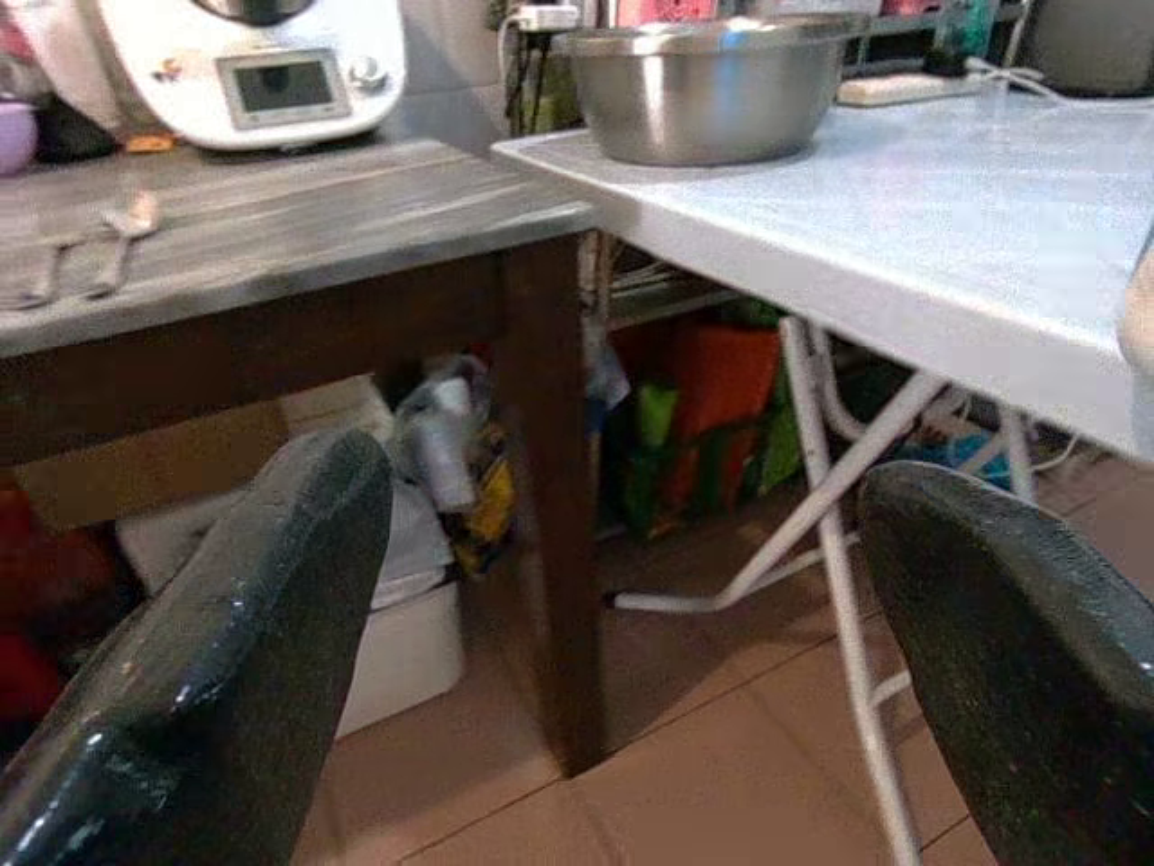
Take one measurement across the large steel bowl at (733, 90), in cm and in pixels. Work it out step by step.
Physical span ≈ 23.2 cm
Edge pixels: (581, 103), (838, 82)
Apparent span = √((838 − 581)² + (103 − 82)²) = 258 px
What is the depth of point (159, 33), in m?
0.752
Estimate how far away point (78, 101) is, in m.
0.870
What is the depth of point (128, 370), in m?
0.455
